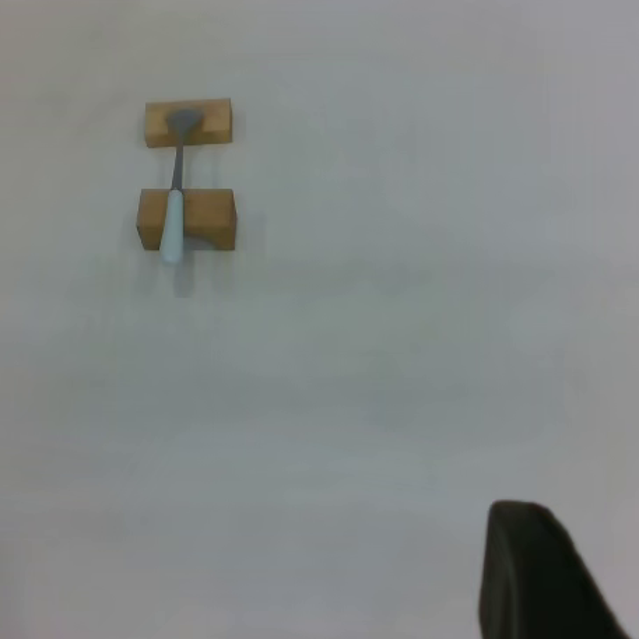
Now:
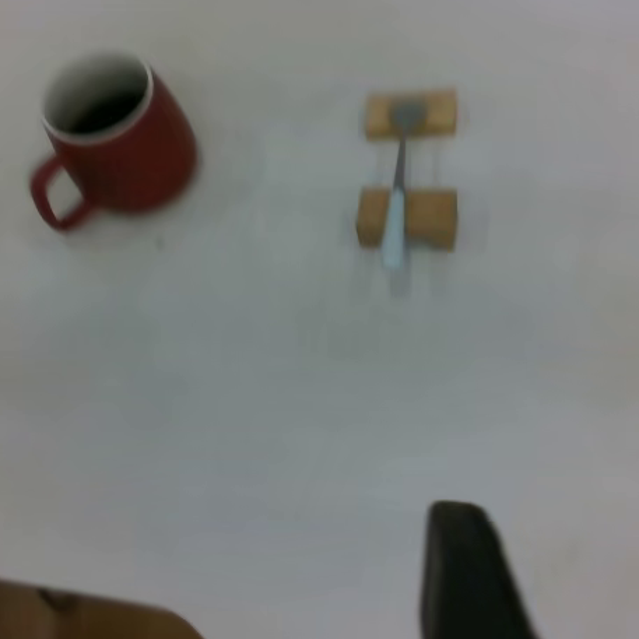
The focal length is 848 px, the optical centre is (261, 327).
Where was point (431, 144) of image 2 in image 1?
[208, 150]
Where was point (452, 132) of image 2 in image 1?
[228, 138]
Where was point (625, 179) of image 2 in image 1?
[385, 180]
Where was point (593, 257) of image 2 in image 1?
[360, 250]
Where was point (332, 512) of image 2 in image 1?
[120, 511]
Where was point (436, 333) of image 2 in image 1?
[220, 327]
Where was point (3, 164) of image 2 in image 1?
out of view
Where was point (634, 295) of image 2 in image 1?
[397, 283]
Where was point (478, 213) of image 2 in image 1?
[255, 213]
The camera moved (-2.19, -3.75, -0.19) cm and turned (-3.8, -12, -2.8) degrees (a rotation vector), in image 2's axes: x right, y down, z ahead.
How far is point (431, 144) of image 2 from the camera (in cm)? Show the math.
In image 1: (208, 150)
Lens distortion: small
With the camera's turn undone = (208, 150) rotated by (3.8, 12, 2.8) degrees = (398, 90)
Disparity in y = 90 - 144 = -54 px
Pixels from centre = 90 - 327 = -237 px
Depth = (focal length · move down - pixels from centre · move ahead) / disparity = (848 · (-3.75) - (-237) · (-0.19)) / (-54) = (-3180 - 45.03) / (-54) = -3225.03 / (-54) = 59.7 cm
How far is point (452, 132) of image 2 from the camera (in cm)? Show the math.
In image 1: (228, 138)
Lens distortion: small
With the camera's turn undone = (228, 138) rotated by (3.8, 12, 2.8) degrees = (419, 77)
Disparity in y = 77 - 132 = -55 px
Pixels from centre = 77 - 327 = -250 px
Depth = (focal length · move down - pixels from centre · move ahead) / disparity = (848 · (-3.75) - (-250) · (-0.19)) / (-55) = (-3180 - 47.5) / (-55) = -3227.5 / (-55) = 58.7 cm
